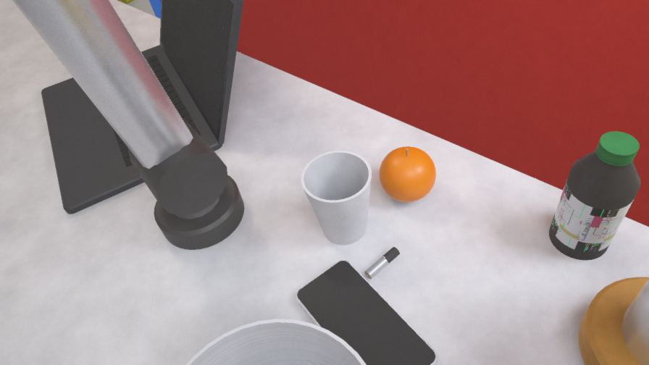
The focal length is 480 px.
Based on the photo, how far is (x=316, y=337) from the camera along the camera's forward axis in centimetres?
39.3

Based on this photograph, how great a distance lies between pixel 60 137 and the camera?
732mm

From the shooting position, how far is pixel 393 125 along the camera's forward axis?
0.67 metres

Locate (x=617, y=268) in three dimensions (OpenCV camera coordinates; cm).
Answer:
(29.5, 8.6, 48.4)

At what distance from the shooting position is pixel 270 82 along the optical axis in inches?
30.72

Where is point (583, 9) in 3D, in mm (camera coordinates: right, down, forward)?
(389, -260, 722)

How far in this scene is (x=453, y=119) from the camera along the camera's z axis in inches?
41.24

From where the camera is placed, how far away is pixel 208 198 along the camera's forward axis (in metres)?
0.53

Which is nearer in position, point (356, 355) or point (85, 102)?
point (356, 355)

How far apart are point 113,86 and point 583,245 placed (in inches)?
18.35

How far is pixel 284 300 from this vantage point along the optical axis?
0.51 metres

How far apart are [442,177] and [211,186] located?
27.9 cm

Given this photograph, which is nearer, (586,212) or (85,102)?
(586,212)

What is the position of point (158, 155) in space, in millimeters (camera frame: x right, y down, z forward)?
(-166, -27, 478)

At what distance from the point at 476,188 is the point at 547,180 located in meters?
0.48

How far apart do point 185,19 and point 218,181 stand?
1.121 feet

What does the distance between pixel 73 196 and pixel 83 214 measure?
2.9 cm

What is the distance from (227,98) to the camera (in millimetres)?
638

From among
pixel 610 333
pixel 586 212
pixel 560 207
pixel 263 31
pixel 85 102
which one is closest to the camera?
pixel 610 333

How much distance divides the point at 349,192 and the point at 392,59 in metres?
0.59

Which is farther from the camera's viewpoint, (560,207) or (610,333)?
(560,207)

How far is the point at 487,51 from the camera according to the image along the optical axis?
881mm

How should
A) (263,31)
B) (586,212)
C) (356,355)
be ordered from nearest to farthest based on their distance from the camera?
(356,355)
(586,212)
(263,31)
